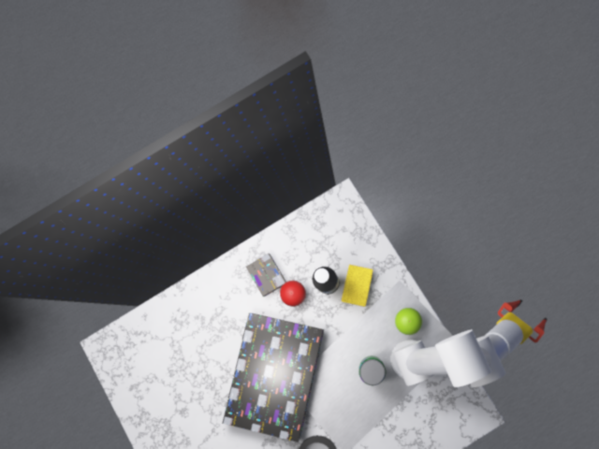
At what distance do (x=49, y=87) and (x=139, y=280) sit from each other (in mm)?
1223

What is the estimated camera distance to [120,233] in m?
1.37

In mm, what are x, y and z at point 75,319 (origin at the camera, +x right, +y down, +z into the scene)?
(-911, 387, 2361)

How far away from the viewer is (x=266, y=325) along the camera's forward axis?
1.42 metres

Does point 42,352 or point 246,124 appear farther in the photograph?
point 42,352

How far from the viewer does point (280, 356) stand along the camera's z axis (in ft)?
4.61

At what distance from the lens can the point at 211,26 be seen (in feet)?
8.26

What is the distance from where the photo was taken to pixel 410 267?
2247 mm

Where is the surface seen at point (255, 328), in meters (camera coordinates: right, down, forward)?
(-0.108, 0.260, 1.423)

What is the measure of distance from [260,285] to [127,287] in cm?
56.8

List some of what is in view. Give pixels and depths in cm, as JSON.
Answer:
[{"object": "bottle", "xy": [326, 280], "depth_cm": 124.7}, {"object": "jar", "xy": [372, 370], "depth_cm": 131.3}, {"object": "sponge", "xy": [357, 285], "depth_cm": 143.5}, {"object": "box", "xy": [273, 377], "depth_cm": 139.8}]

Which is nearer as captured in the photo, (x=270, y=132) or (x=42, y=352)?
(x=270, y=132)

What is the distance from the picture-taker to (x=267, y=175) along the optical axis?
1577 millimetres

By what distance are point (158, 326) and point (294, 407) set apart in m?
0.41

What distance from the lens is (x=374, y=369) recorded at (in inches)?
51.71

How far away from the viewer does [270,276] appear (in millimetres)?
1466

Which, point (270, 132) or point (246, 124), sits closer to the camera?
point (246, 124)

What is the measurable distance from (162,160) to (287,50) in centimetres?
147.0
